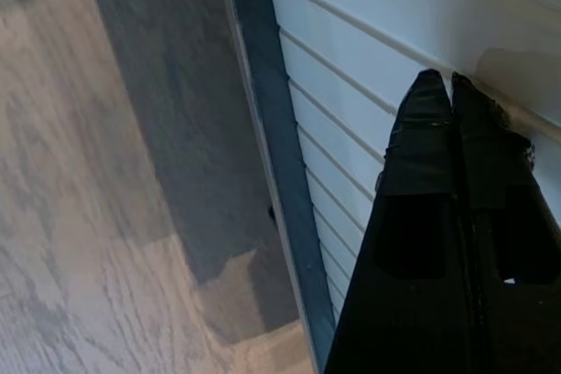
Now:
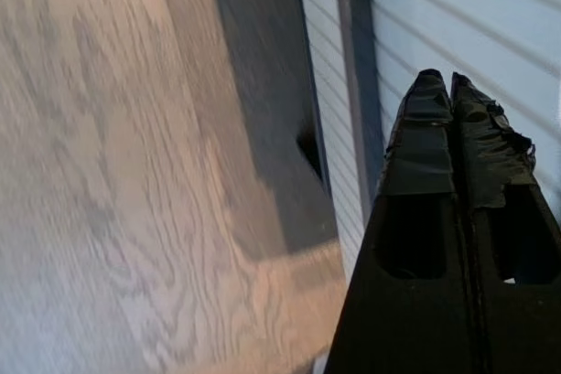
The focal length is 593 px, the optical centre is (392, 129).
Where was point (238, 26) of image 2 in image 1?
[198, 97]
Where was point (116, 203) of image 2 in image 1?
[69, 303]
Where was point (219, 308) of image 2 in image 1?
out of view
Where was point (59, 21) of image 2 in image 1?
out of view
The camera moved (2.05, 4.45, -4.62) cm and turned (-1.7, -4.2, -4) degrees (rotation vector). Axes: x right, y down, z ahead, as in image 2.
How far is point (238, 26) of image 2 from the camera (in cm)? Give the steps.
Match in image 1: (198, 97)
Lens distortion: small
With the camera's turn undone = (198, 97) rotated by (1.7, 4.2, 4) degrees = (248, 68)
Parallax in y = 68 - 26 = 42 px
Pixels from centre = 68 - 129 = -61 px
Depth = (focal length · move down - pixels from centre · move ahead) / parallax = (593 · 4.45 - (-61) · (-4.62)) / 42 = (2638.85 - 281.82) / 42 = 2357.03 / 42 = 56.1 cm
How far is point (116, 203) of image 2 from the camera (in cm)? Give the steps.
Match in image 1: (69, 303)
Lens distortion: small
With the camera's turn undone = (69, 303) rotated by (1.7, 4.2, 4) degrees = (115, 258)
Parallax in y = 258 - 203 = 55 px
Pixels from centre = 258 - 129 = 129 px
Depth = (focal length · move down - pixels from centre · move ahead) / parallax = (593 · 4.45 - 129 · (-4.62)) / 55 = (2638.85 - (-595.98)) / 55 = 3234.83 / 55 = 58.8 cm
